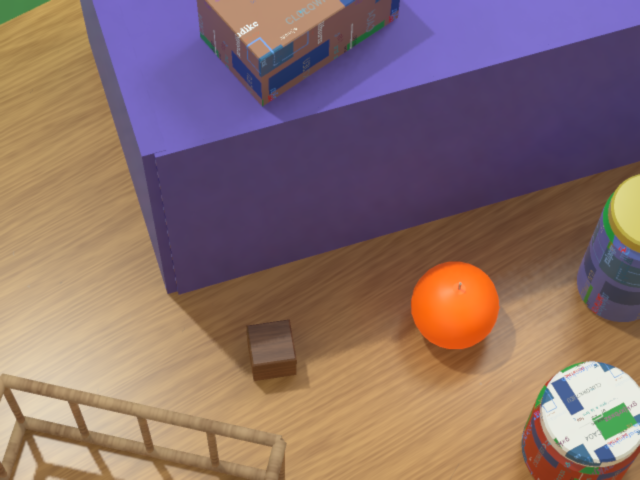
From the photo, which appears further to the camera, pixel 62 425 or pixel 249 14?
pixel 62 425

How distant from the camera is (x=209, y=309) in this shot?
124.7cm

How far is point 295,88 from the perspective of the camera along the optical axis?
3.499 feet

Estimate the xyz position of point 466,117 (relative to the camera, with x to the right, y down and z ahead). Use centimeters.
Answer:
(11.3, -9.5, 113.7)

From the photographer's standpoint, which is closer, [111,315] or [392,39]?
[392,39]

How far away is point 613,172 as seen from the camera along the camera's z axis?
1313 millimetres

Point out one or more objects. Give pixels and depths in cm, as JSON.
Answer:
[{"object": "jar", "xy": [583, 425], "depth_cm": 110.8}]

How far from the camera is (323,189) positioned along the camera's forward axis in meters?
1.17

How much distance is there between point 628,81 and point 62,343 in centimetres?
51.2

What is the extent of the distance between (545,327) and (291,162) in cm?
28.5

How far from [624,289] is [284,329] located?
0.28m

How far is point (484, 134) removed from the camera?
117.3cm

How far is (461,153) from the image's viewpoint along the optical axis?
1.19 meters

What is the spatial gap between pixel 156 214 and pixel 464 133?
25.0 cm

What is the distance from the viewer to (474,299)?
1.18m

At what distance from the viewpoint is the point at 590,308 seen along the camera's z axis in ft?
4.09

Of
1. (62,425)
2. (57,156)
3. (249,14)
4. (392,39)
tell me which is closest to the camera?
(249,14)

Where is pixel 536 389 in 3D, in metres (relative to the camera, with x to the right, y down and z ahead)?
(0.180, 0.124, 1.220)
